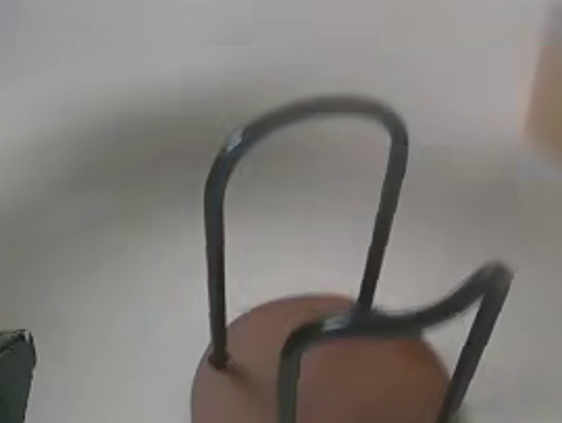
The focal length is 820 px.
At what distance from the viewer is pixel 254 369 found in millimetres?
326

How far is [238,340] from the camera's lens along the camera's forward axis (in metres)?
0.334

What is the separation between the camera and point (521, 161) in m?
0.416

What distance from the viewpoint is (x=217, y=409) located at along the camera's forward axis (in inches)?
12.38

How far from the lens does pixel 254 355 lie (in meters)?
0.330

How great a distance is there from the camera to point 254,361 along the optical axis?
32.9cm

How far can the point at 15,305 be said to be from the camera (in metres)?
0.350

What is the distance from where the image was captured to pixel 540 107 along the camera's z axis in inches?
16.24

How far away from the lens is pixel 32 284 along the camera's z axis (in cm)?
35.6
